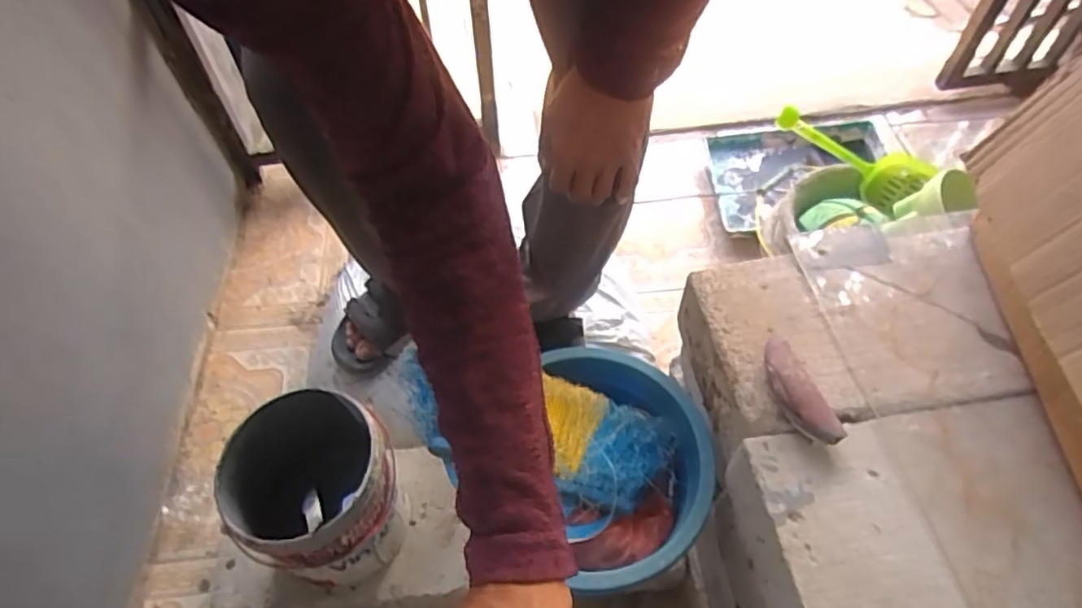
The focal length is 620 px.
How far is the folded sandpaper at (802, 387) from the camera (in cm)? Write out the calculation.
Endpoints: (767, 340), (833, 445)
Actual span ≈ 11.4 cm
Apparent span = √((833 − 767)² + (445 − 340)²) = 124 px
Depth = focal length × actual span / apparent span = 620 × 11.4 / 124 = 57.0 cm
